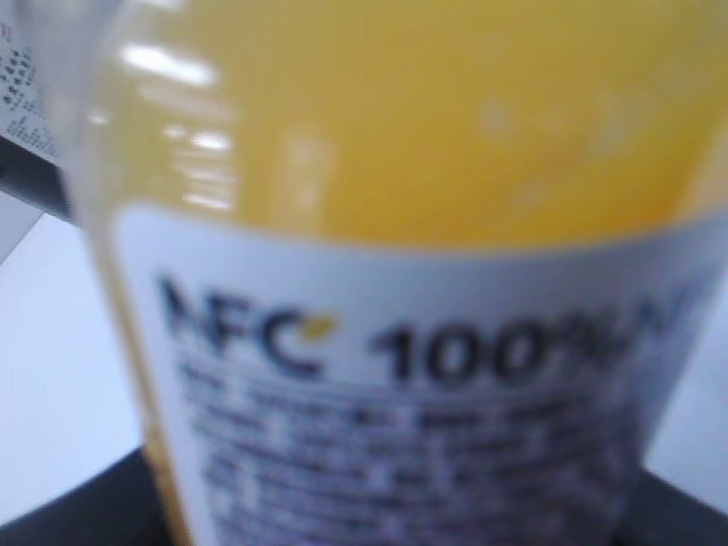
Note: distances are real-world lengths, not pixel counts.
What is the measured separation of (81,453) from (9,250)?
0.223m

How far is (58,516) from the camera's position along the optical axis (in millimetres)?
67

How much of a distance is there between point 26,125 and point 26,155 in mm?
12

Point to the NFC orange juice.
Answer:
[388, 148]

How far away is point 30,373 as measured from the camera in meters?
0.368

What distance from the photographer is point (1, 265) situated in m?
0.455

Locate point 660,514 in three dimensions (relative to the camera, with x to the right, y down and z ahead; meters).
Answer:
(0.035, 0.031, 0.068)

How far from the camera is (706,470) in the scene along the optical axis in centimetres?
15.6

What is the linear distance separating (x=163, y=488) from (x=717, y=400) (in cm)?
15.4

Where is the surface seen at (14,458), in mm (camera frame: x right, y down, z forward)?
(-209, 122, 337)

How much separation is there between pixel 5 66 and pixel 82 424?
198 mm

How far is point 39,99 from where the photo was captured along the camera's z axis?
21.8 centimetres

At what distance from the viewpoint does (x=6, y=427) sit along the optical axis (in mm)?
356

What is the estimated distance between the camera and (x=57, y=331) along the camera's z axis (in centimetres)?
37.1

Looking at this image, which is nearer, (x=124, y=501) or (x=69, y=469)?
(x=124, y=501)

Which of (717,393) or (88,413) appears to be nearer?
(717,393)

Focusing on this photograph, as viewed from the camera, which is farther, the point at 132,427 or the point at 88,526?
the point at 132,427

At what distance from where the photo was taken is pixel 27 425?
13.54 inches
